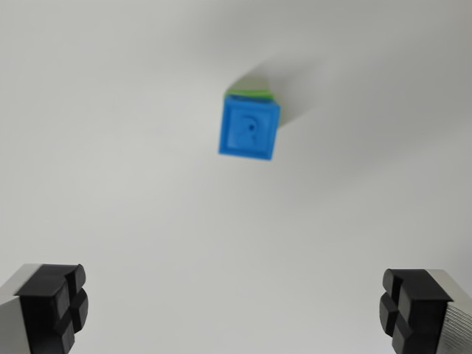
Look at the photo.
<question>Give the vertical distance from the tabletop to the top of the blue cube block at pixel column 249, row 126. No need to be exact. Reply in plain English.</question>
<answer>Its top is 10 centimeters up.</answer>
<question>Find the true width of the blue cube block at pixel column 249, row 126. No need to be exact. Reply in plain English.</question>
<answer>Somewhere near 5 centimeters.</answer>
